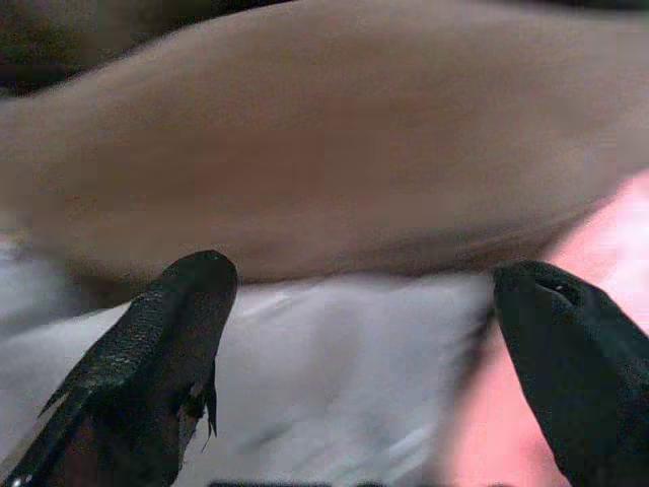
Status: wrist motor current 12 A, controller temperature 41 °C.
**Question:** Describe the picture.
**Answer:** A blurry close-up shows two dark gripper fingers in front of a large brown shape, with whitish and pink surfaces below it.

**Question:** does the spot seen at (335, 386) sit further than 9 cm away from the lens
(yes/no)
**Answer:** Yes.

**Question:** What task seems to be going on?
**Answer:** Possibly reaching for something; it's unclear

**Question:** In this picture, how far from the camera is point (620, 404)? Give it in centimetres. Roughly is fine.
**Answer:** 6 cm.

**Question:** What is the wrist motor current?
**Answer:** The wrist motor current is 12 A.

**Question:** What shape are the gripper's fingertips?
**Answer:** The fingertips are tapered with rounded ends.

